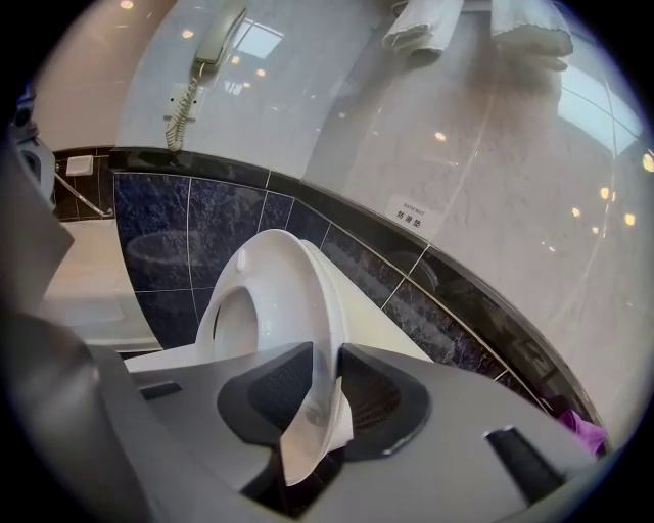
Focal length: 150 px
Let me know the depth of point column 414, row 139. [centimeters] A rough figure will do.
Roughly 22 centimeters.
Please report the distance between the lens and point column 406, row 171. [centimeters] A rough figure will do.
Roughly 24 centimeters.
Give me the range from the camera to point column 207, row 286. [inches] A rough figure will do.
Roughly 20 inches.
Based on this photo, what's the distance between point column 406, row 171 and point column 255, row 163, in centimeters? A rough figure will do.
Roughly 41 centimeters.
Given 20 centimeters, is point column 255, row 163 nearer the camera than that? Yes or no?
No.
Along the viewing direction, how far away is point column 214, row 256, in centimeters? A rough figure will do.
Roughly 47 centimeters.
